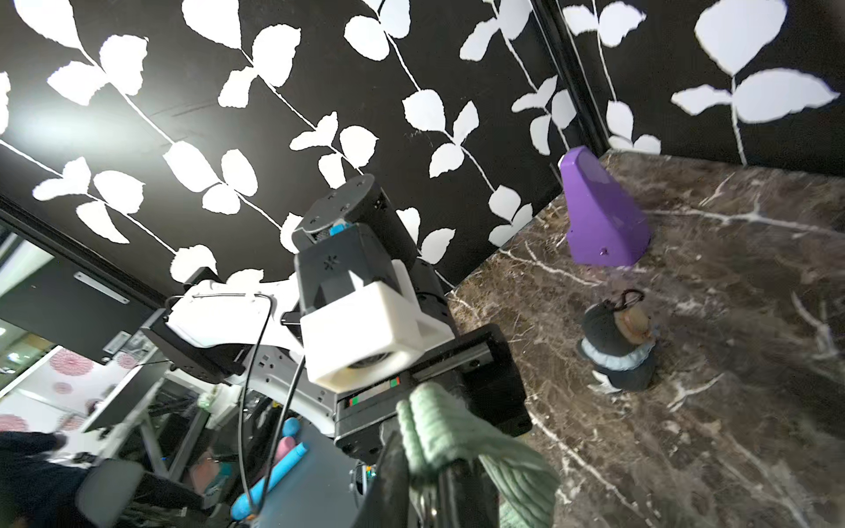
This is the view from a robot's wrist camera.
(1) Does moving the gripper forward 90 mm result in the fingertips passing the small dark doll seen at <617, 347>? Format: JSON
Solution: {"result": false}
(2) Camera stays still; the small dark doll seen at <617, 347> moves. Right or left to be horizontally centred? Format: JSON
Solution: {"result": "left"}
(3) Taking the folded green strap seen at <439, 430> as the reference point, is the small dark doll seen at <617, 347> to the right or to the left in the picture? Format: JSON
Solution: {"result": "right"}
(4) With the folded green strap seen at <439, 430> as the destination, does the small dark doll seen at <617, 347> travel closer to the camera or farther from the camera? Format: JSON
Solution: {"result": "closer"}
